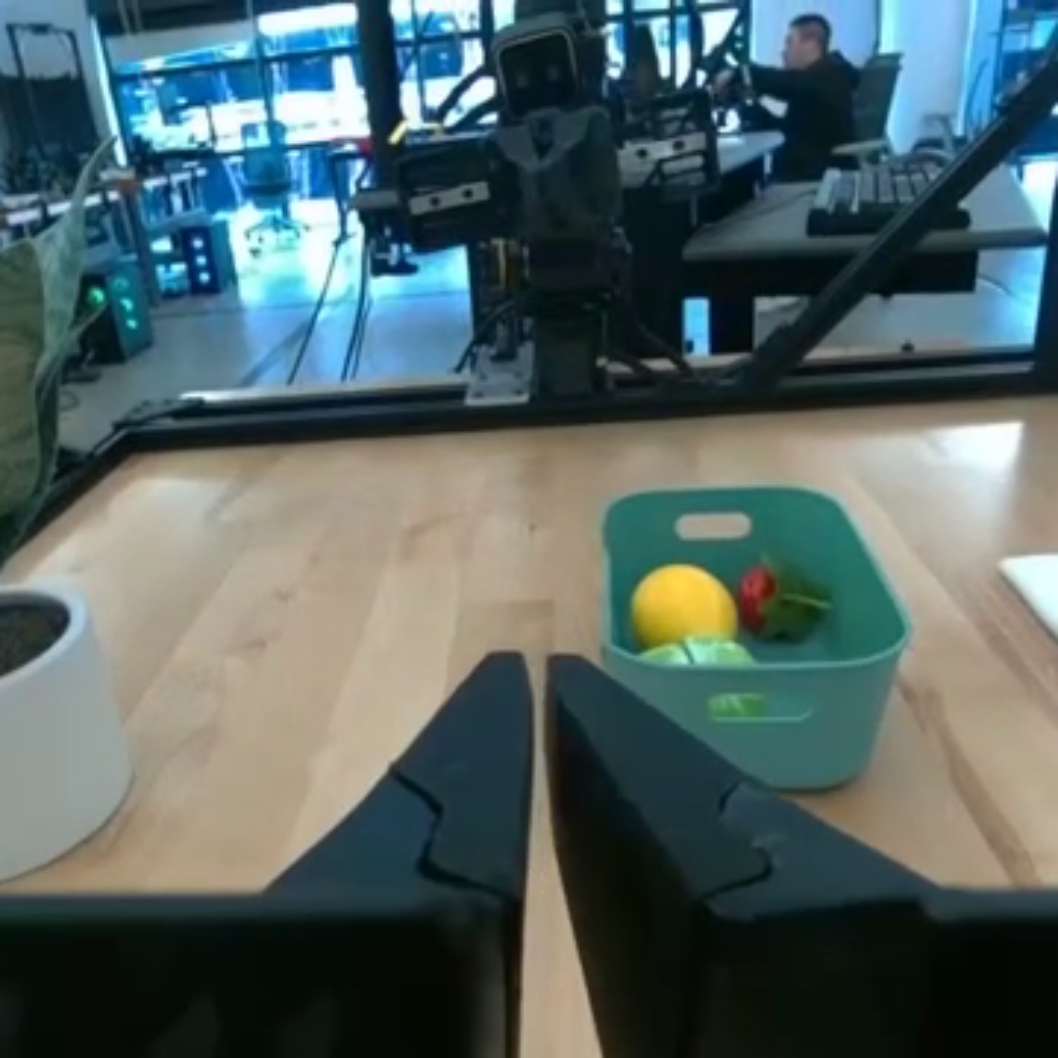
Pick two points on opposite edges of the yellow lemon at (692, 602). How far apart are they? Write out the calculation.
Actual span ≈ 4.0 cm
Edge pixels: (634, 609), (730, 598)
Span in pixels = √((730 − 634)² + (609 − 598)²) = 97 px
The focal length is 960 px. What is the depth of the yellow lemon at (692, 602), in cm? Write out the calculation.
Distance = focal length × actual span ÷ span in pixels = 960 × 4.0 ÷ 97 = 39.6 cm
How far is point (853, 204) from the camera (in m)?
1.030
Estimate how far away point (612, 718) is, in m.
0.087
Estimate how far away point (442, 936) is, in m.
0.035
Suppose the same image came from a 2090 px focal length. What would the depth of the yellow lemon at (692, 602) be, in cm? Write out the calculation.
Distance = focal length × actual span ÷ span in pixels = 2090 × 4.0 ÷ 97 = 86.2 cm
